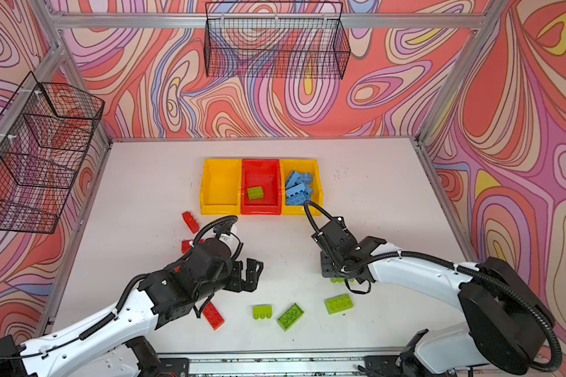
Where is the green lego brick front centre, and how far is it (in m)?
(292, 315), 0.818 m
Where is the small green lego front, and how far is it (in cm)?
(258, 312), 81.9 cm
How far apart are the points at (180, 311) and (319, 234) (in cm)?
32.6
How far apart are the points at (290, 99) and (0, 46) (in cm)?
82.5
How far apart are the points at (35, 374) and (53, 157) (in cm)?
67.8
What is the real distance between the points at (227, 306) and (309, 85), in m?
0.74
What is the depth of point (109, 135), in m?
1.26
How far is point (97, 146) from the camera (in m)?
1.24
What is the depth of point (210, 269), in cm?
59.3
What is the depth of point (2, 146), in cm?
70.1
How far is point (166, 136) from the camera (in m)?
1.27
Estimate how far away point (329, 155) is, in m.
1.21
